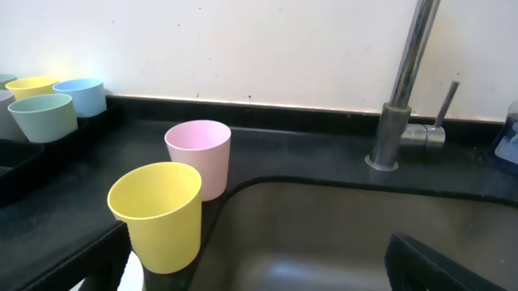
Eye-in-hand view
Which side edge of the image is the tap not nearer to than the pale green cup at (44, 113), left or right?
left
Would the tap survive a crop that discards everything to the left of the gripper?
yes
In the camera image, which one lacks the other on its right side: the yellow cup at (154, 196) or the pale green cup at (44, 113)?
the yellow cup
Gust hitting the yellow cup at (154, 196) on its outward-facing side: would it move left or right in the photo?
right
Pulling the black tray at (33, 161) to centre it in the picture: is the trailing edge its right or left side?
left
